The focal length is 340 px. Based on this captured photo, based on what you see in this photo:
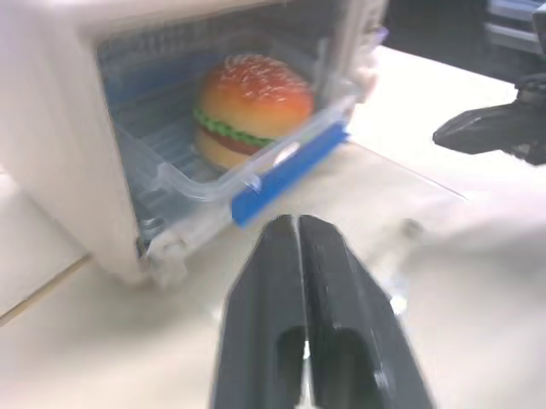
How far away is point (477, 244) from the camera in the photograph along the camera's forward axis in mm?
294

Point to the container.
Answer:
(256,169)

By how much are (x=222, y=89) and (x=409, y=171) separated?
0.739 ft

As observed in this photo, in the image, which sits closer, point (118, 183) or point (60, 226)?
point (118, 183)

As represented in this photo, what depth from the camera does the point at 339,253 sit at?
0.072 metres

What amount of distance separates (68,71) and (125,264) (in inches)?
4.97

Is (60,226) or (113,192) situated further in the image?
(60,226)

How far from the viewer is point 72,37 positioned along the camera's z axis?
0.394 feet

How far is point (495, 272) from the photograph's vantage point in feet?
0.899

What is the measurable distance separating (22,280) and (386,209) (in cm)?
30.4

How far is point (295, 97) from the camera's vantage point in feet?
0.852

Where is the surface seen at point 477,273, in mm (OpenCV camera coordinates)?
(167, 56, 272)

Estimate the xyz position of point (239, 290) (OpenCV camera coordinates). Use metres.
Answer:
(-0.007, 0.017, 0.067)

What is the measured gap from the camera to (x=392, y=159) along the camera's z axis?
1.256ft

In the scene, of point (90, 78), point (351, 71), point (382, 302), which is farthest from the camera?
point (351, 71)

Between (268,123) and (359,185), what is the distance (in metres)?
0.135

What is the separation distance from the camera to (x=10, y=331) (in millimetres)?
212

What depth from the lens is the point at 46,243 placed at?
26.1 cm
